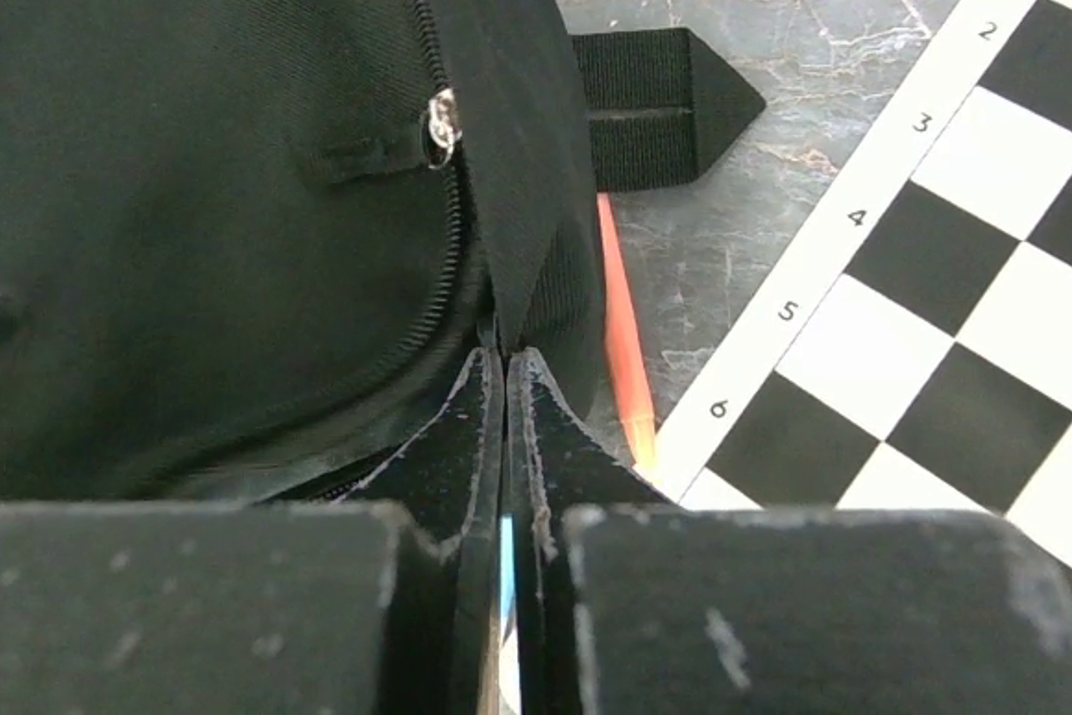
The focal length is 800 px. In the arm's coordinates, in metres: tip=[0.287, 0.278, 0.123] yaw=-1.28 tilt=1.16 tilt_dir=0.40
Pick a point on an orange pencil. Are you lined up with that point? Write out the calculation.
Orange pencil: at (627, 327)
Where the gripper would land if it went straight down: (596, 416)
Offset right in the image ≈ 0.011 m
Offset up in the image ≈ 0.027 m
Image right, in the arm's axes = (cos(yaw), sin(yaw)) = (cos(-1.28), sin(-1.28)) = (0.287, -0.958)
Image up, in the arm's axes = (-sin(yaw), cos(yaw)) = (0.958, 0.287)
Move = offset right · image right + offset up · image up = 0.011 · (0.287, -0.958) + 0.027 · (0.958, 0.287) = (0.029, -0.003) m
Goal = tip + move = (0.287, 0.278) + (0.029, -0.003) = (0.316, 0.275) m
Distance to move = √(0.029² + (-0.003)²) = 0.029 m
Lined up (within 0.02 m)? 0.029 ≥ 0.02, so no
